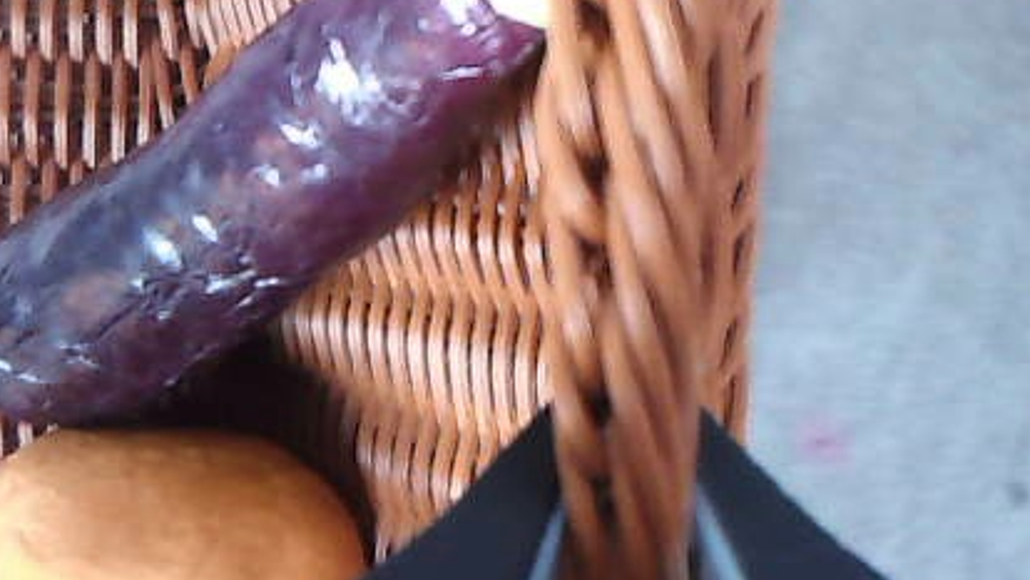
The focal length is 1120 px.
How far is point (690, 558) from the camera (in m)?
0.102
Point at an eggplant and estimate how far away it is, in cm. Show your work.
Pixel: (337, 123)
Edges: (235, 62), (380, 232)
Apparent span = sqrt((380 - 235)^2 + (232 - 62)^2) = 223 px
Actual span ≈ 3.2 cm
Depth = focal length * actual span / apparent span = 1120 * 3.2 / 223 = 16.1 cm
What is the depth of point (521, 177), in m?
0.172
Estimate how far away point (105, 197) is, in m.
0.175
